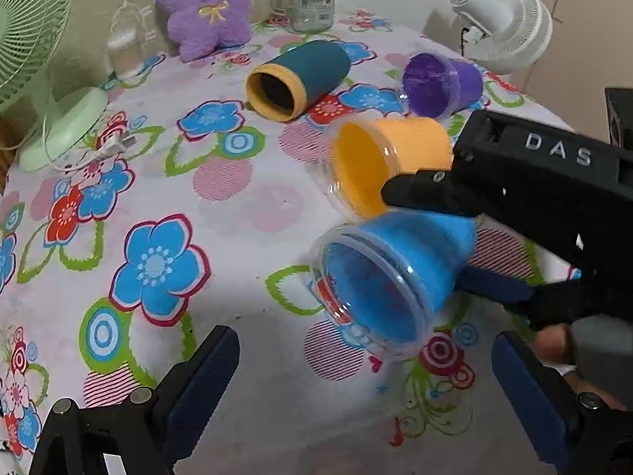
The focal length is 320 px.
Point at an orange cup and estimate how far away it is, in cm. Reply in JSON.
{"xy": [386, 162], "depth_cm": 19.1}
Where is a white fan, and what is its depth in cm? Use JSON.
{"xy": [506, 21], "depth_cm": 61.4}
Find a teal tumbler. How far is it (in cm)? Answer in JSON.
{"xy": [298, 81], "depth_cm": 26.1}
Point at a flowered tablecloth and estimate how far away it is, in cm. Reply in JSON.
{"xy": [235, 214], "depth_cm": 23.1}
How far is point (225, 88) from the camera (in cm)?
33.3
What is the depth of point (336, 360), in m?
0.179
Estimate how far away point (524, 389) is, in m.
0.082
